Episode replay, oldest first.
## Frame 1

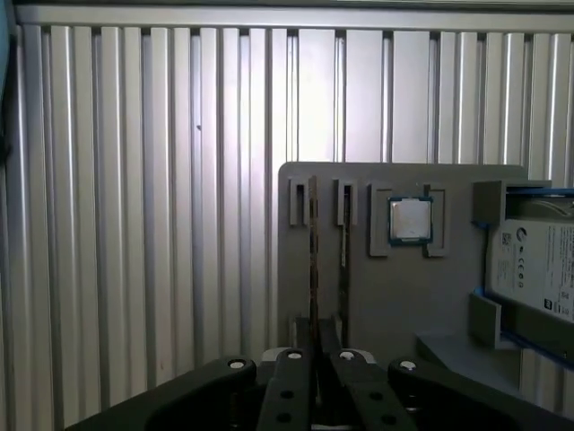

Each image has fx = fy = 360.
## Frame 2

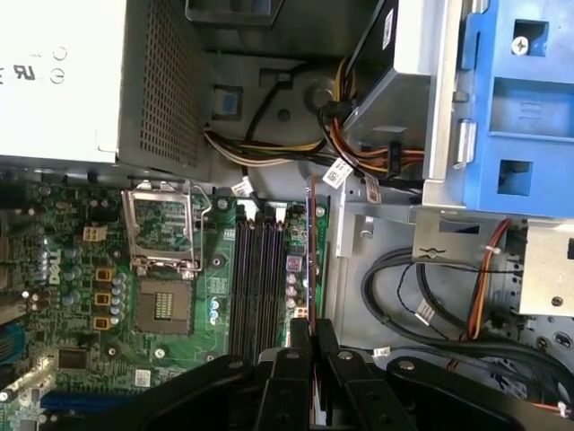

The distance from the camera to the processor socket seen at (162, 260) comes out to 25.8 cm.
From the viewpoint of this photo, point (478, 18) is 11.5 cm away.
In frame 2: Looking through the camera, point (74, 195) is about 25.9 cm away.
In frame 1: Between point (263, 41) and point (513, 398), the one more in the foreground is point (513, 398).
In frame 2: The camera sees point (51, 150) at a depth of 12.0 cm.
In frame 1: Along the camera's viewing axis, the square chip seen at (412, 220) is 27.8 cm out.
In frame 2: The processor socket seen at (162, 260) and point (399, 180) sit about 18.0 cm from each other.
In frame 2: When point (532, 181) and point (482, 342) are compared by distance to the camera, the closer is point (532, 181).
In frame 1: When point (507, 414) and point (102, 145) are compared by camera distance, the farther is point (102, 145).
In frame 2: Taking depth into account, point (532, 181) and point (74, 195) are 27.8 cm apart.
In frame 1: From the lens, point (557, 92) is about 29.5 cm away.
